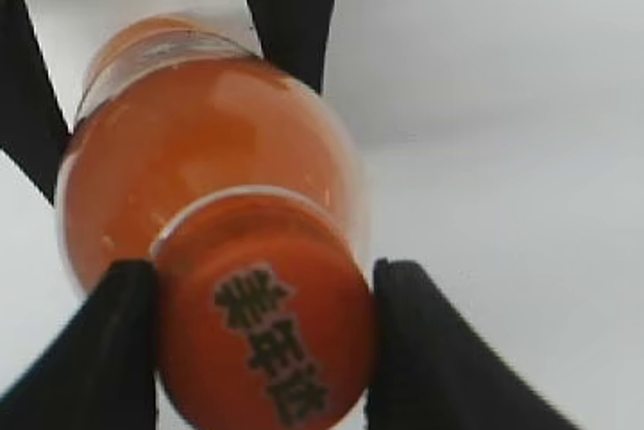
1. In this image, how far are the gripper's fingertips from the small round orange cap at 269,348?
0.5 inches.
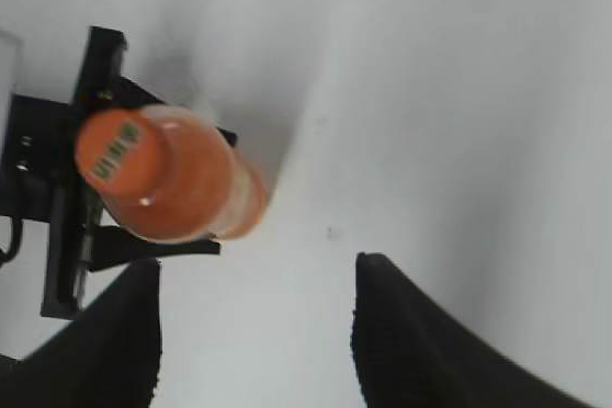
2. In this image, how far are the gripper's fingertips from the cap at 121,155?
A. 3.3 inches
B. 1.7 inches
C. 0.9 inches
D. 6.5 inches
A
